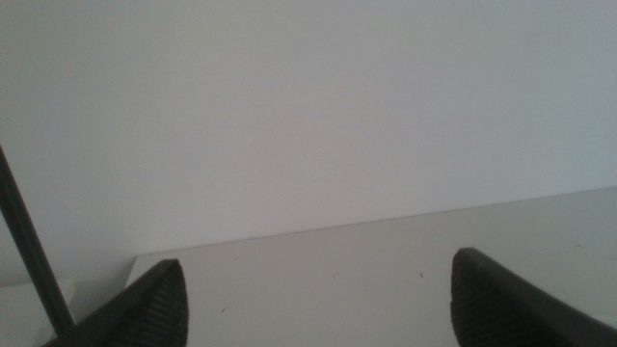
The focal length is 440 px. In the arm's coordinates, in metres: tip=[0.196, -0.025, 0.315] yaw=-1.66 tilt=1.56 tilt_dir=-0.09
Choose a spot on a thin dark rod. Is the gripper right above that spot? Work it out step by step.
Thin dark rod: pixel (28, 252)
Spot straight below the gripper: below the image
Offset right in the image ≈ -0.268 m
Offset up in the image ≈ 0.245 m
Image right, in the arm's axes = (cos(yaw), sin(yaw)) = (cos(-1.66), sin(-1.66)) = (-0.089, -0.996)
Image up, in the arm's axes = (-sin(yaw), cos(yaw)) = (0.996, -0.089)
Move = offset right × image right + offset up × image up = -0.268 × (-0.089, -0.996) + 0.245 × (0.996, -0.089) = (0.268, 0.245) m
New position = tip + move = (0.196, -0.025) + (0.268, 0.245) = (0.464, 0.220) m
Distance to move = √(0.268² + 0.245²) = 0.363 m
Lined up (within 0.02 m)? 0.363 ≥ 0.02, so no
